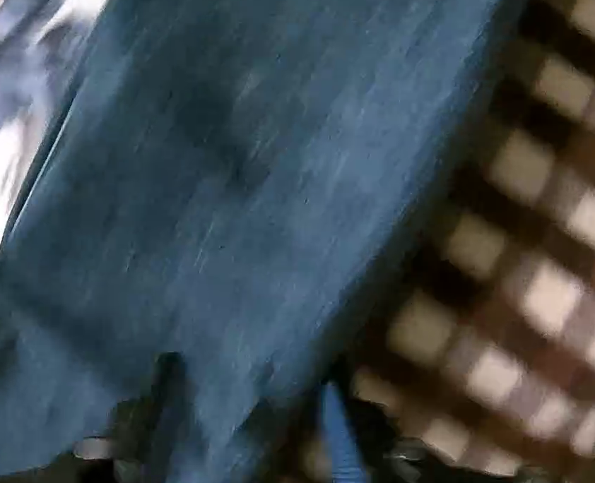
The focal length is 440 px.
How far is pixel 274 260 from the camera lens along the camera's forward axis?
155 mm

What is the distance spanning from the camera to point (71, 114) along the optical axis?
168 mm

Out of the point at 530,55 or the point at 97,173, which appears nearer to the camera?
the point at 530,55

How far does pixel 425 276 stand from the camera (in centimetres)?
14.4

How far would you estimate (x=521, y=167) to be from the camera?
131mm

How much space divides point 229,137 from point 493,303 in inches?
4.35

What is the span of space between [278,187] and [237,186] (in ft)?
0.052

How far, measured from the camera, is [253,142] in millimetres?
154

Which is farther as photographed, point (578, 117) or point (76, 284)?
point (76, 284)

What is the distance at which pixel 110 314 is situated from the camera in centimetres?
17.2

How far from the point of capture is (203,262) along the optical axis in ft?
0.536

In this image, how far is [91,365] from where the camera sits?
0.171 meters

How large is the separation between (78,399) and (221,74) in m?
0.154

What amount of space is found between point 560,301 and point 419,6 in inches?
4.34

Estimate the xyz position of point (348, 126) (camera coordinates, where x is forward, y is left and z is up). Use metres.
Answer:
(0.143, -0.018, 0.039)

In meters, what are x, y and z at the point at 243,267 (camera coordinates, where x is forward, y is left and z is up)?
(0.159, 0.020, -0.009)

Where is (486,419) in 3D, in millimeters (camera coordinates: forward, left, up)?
(143, -72, -65)

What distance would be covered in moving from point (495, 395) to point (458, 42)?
12.1 cm

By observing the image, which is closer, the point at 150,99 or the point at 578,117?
the point at 578,117

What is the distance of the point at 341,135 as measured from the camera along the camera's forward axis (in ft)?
0.471

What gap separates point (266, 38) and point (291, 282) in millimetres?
88
